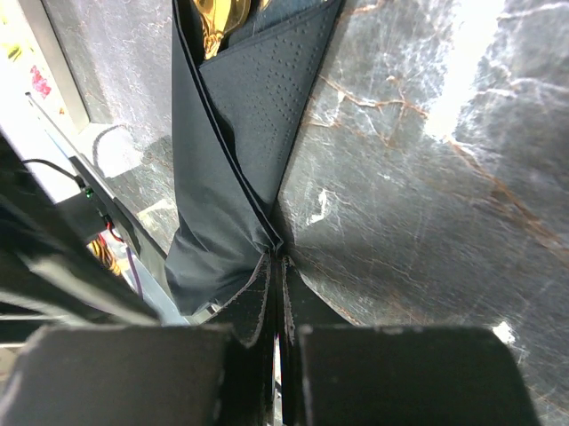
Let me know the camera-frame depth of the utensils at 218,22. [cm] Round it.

approx. 10 cm

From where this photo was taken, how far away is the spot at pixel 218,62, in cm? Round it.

approx. 11 cm

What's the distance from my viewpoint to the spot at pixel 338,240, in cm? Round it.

approx. 11 cm

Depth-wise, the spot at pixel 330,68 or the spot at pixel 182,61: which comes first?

the spot at pixel 330,68

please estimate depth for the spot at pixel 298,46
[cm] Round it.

approx. 8 cm

